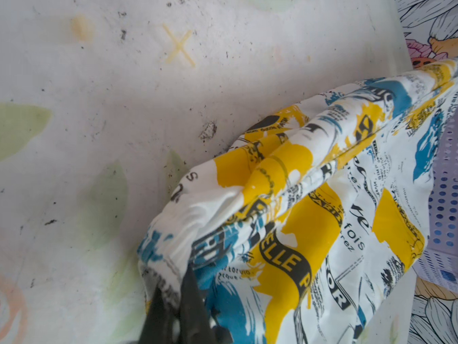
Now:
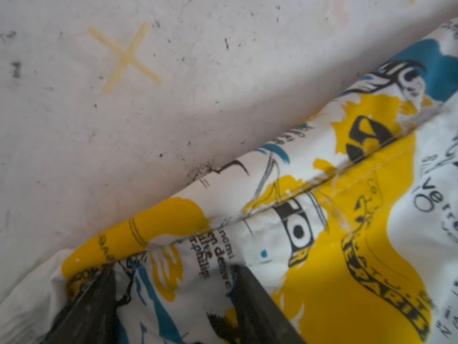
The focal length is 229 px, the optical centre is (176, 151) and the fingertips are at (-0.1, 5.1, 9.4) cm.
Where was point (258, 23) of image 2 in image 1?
[241, 48]
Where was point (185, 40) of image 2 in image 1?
[208, 46]
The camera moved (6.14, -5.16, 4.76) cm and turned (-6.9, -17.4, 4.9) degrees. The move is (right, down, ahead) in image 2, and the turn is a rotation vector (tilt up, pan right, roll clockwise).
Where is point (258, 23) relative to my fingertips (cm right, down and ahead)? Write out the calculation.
In image 1: (241, 48)
Lens distortion: small
With the camera's turn undone = (241, 48) rotated by (6.9, 17.4, -4.9) degrees = (321, -16)
Disparity in x = 321 − 258 = 63 px
Pixels from centre = 321 − 176 = 145 px
Depth = (focal length × move right − pixels from centre × move ahead) ÷ disparity = (229 × 6.14 − 145 × 4.76) ÷ 63 = (1406.06 − 690.2) ÷ 63 = 715.86 ÷ 63 = 11.4 cm
Right of the camera ≈ 4.1 cm
Down from the camera ≈ -5.9 cm
From the fingertips = (right, down, depth) − fingertips = (4.1, -5.9, 11.4) − (-0.1, 5.1, 9.4) = (4.2, -11.0, 2.0) cm
Between the fingers? no
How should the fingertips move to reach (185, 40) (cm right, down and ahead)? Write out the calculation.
In image 1: (208, 46)
Lens distortion: small
With the camera's turn undone = (208, 46) rotated by (6.9, 17.4, -4.9) degrees = (277, -8)
Disparity in x = 277 − 185 = 92 px
Pixels from centre = 277 − 176 = 101 px
Depth = (focal length × move right − pixels from centre × move ahead) ÷ disparity = (229 × 6.14 − 101 × 4.76) ÷ 92 = (1406.06 − 480.76) ÷ 92 = 925.3 ÷ 92 = 10.1 cm
Right of the camera ≈ 0.4 cm
Down from the camera ≈ -4.6 cm
From the fingertips = (right, down, depth) − fingertips = (0.4, -4.6, 10.1) − (-0.1, 5.1, 9.4) = (0.5, -9.7, 0.7) cm
Between the fingers? no
